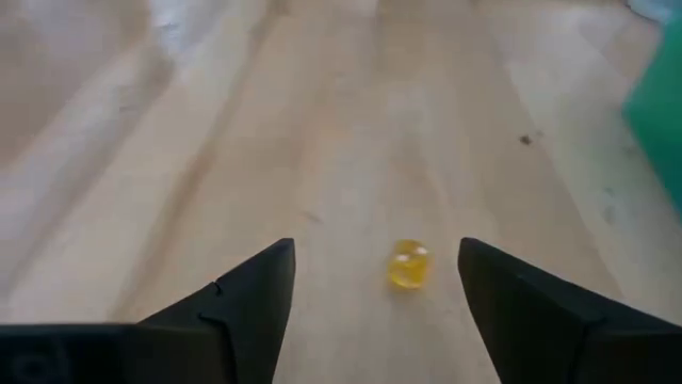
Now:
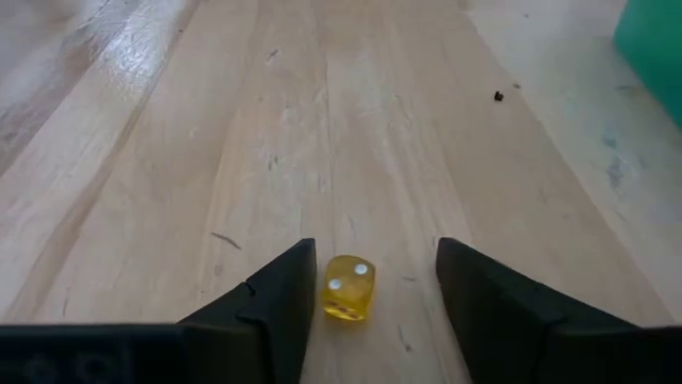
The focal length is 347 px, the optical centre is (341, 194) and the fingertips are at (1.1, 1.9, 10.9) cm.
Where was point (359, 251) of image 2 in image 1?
[413, 239]
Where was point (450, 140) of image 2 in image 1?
[483, 168]
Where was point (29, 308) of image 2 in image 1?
[151, 263]
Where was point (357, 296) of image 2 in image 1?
[415, 270]
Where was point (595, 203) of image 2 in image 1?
[591, 235]
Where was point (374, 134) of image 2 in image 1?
[423, 154]
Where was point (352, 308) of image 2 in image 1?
[410, 279]
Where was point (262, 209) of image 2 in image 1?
[339, 198]
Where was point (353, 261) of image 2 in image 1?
[414, 244]
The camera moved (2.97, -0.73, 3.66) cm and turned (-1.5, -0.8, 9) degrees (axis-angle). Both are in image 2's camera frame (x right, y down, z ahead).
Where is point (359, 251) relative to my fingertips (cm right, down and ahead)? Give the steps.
In image 1: (413, 239)
Lens distortion: small
Corrected for the turn = (413, 239) rotated by (1.5, 0.8, -9) degrees = (423, 218)
Parallax in x = 423 − 359 = 64 px
Pixels from centre = 423 − 341 = 82 px
Depth = (focal length × move right − pixels from centre × move ahead) ÷ parallax = (347 × 2.97 − 82 × 3.66) ÷ 64 = (1030.59 − 300.12) ÷ 64 = 730.47 ÷ 64 = 11.4 cm
Right of the camera = (x − centre x) × depth ÷ focal length = (359 − 341) × 11.4 ÷ 347 = 0.6 cm
Down from the camera = (y − centre y) × depth ÷ focal length = (251 − 194) × 11.4 ÷ 347 = 1.9 cm
From the fingertips = (right, down, depth) − fingertips = (0.6, 1.9, 11.4) − (1.1, 1.9, 10.9) = (-0.5, 0.0, 0.5) cm
Would closing now pinch that exact spot? yes
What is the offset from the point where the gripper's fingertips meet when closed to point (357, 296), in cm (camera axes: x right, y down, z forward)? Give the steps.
In image 1: (415, 270)
Lens distortion: small
Corrected for the turn = (415, 270) rotated by (1.5, 0.8, -9) degrees = (430, 248)
Parallax in x = 430 − 357 = 73 px
Pixels from centre = 430 − 341 = 89 px
Depth = (focal length × move right − pixels from centre × move ahead) ÷ parallax = (347 × 2.97 − 89 × 3.66) ÷ 73 = (1030.59 − 325.74) ÷ 73 = 704.85 ÷ 73 = 9.7 cm
Right of the camera = (x − centre x) × depth ÷ focal length = (357 − 341) × 9.7 ÷ 347 = 0.4 cm
Down from the camera = (y − centre y) × depth ÷ focal length = (296 − 194) × 9.7 ÷ 347 = 2.9 cm
From the fingertips = (right, down, depth) − fingertips = (0.4, 2.9, 9.7) − (1.1, 1.9, 10.9) = (-0.7, 1.0, -1.2) cm
Would closing now pinch that exact spot? yes
